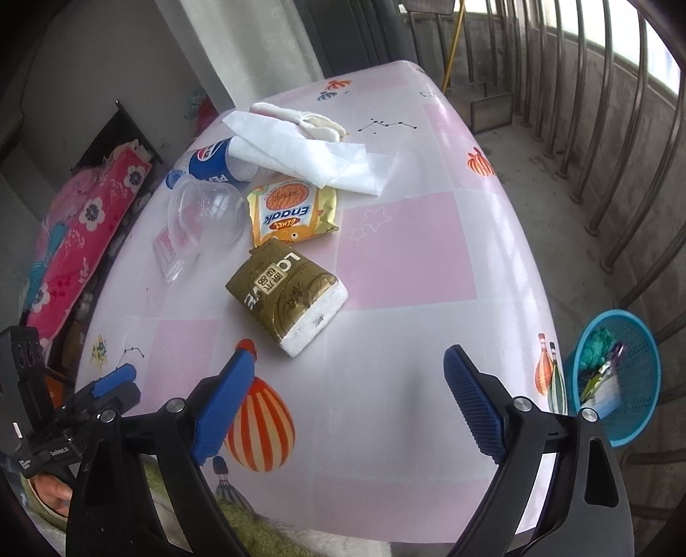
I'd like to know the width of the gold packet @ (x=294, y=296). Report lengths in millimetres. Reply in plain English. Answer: To grasp the gold packet @ (x=294, y=296), the gripper must open about 51 mm.
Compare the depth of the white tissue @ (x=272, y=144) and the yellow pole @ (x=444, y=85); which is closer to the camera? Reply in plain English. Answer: In this photo, of the white tissue @ (x=272, y=144) and the yellow pole @ (x=444, y=85), the one closer to the camera is the white tissue.
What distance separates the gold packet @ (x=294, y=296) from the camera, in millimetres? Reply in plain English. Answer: The depth of the gold packet @ (x=294, y=296) is 155 mm.
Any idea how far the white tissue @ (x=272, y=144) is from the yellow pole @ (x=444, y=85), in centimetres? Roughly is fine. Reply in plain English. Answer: The distance from the white tissue @ (x=272, y=144) to the yellow pole @ (x=444, y=85) is 128 cm.
